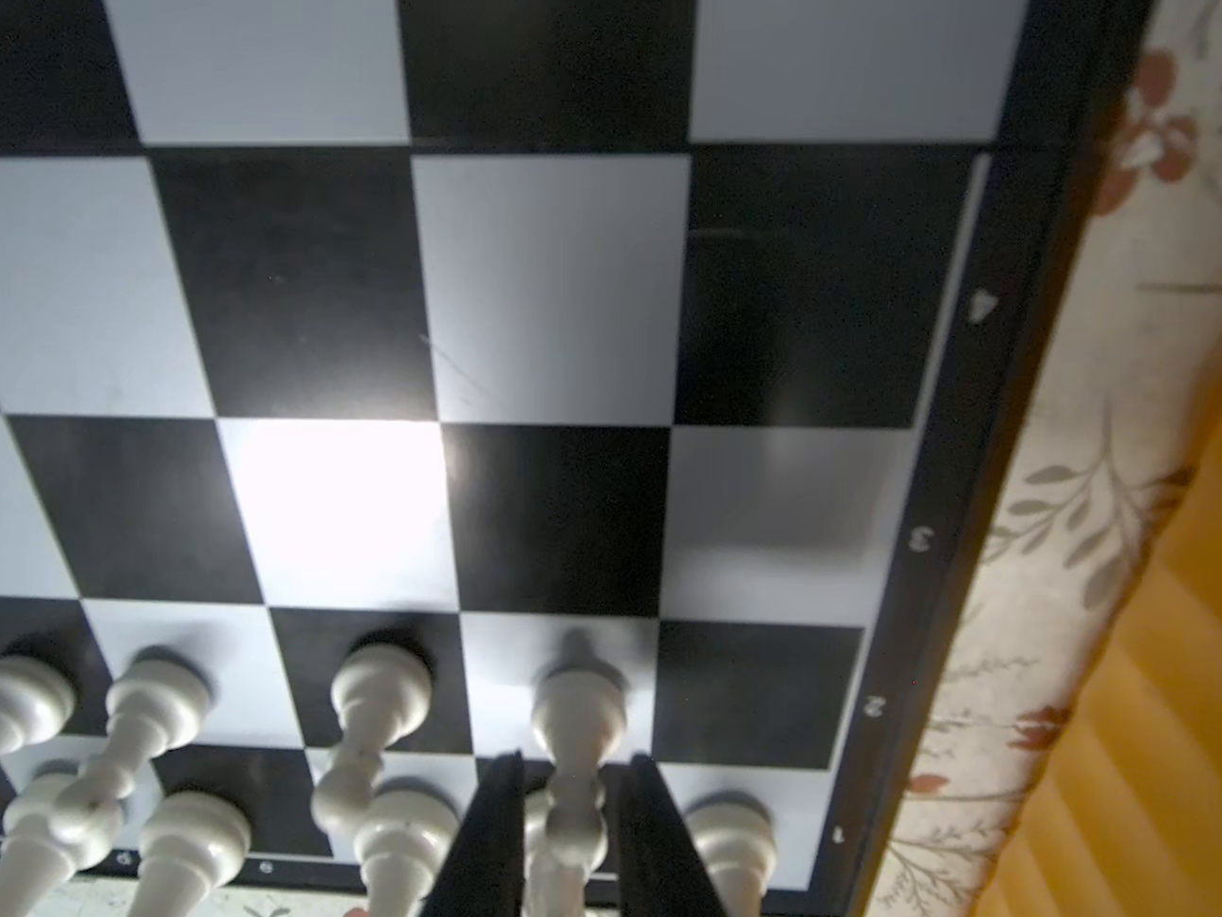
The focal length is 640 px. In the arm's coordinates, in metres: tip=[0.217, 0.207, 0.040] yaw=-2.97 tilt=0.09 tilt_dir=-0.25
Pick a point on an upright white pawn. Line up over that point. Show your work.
Upright white pawn: at (576, 710)
Where the gripper would land: (569, 790)
Offset right in the image ≈ 0.000 m
Offset up in the image ≈ 0.004 m
Image right, in the arm's axes = (cos(yaw), sin(yaw)) = (cos(-2.97), sin(-2.97)) = (-0.985, -0.171)
Image up, in the arm's axes = (-sin(yaw), cos(yaw)) = (0.171, -0.985)
Move = offset right · image right + offset up · image up = 0.000 · (-0.985, -0.171) + 0.004 · (0.171, -0.985) = (0.001, -0.004) m
Goal = tip + move = (0.217, 0.207) + (0.001, -0.004) = (0.218, 0.203) m
Distance to move = √(0.001² + (-0.004)²) = 0.004 m
Already lined up (within 0.02 m)? 0.004 < 0.02, so yes
